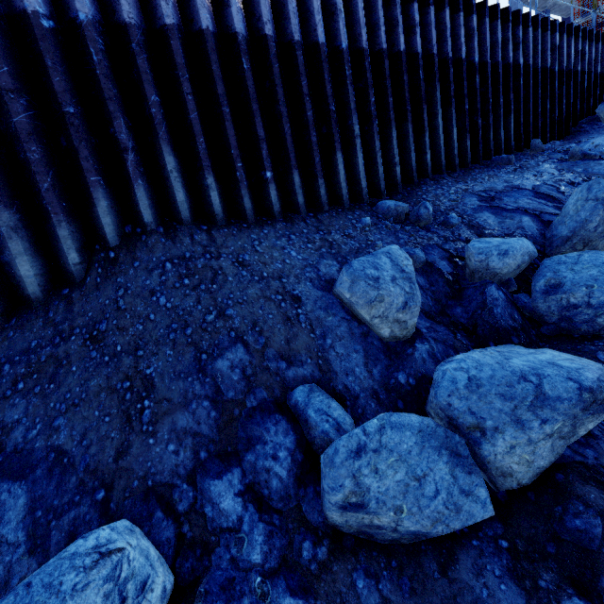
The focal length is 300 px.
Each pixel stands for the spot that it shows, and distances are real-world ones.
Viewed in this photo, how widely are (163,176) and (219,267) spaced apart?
5.27ft

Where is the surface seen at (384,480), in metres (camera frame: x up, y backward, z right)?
(-1.35, -2.29, 0.62)

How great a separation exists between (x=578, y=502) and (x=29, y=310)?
5.81 m

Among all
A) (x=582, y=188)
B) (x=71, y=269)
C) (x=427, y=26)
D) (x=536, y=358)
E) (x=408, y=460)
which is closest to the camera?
(x=408, y=460)

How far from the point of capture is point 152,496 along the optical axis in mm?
2627

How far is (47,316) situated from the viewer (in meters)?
3.68

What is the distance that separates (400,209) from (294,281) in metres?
2.68

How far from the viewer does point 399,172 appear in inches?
253

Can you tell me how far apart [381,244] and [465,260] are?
1.25 m

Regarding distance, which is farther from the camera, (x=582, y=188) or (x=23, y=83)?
(x=582, y=188)

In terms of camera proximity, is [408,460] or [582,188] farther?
[582,188]

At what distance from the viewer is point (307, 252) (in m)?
4.63

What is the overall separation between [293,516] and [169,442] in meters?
1.33

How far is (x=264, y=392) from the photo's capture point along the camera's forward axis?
125 inches

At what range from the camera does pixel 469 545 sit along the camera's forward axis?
229cm

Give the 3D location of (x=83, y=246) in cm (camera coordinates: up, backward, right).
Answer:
(73, -400, -289)

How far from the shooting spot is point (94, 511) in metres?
2.56

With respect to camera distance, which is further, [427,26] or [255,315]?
[427,26]

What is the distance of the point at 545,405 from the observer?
7.59ft

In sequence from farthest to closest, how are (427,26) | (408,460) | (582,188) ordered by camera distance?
(427,26) > (582,188) > (408,460)

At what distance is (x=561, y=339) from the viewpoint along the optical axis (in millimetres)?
3621

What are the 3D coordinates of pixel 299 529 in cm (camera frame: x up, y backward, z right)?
(-188, -249, -2)

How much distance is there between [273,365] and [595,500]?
9.25ft
